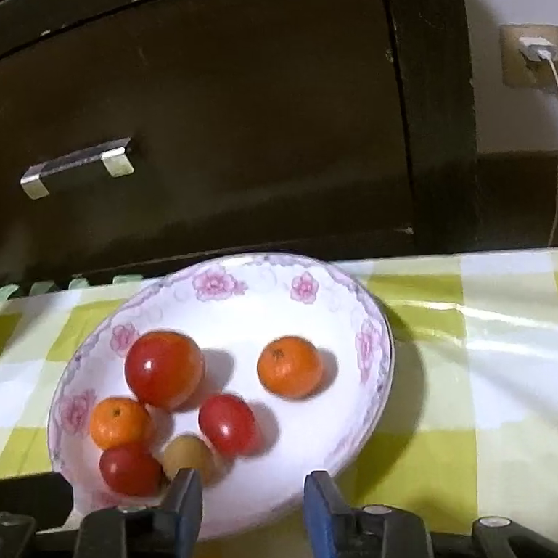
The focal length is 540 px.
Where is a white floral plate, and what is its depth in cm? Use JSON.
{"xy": [235, 304], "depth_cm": 33.1}
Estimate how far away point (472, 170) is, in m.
0.334
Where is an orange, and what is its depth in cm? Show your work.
Position in the image: (291, 369)
Edge pixels: (257, 367), (323, 367)
Size in pixels = 323 - 257 = 66 px
Physical size: about 3.3 cm
Depth = focal length * physical size / size in pixels = 540 * 3.3 / 66 = 27.0 cm
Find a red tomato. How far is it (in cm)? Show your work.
Position in the image: (162, 363)
Edge pixels: (126, 356), (200, 380)
Size in pixels = sqrt((200 - 126)^2 + (380 - 356)^2) = 78 px
Physical size: about 4.2 cm
Depth = focal length * physical size / size in pixels = 540 * 4.2 / 78 = 29.1 cm
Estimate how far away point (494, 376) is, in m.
0.252
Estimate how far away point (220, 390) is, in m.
0.299
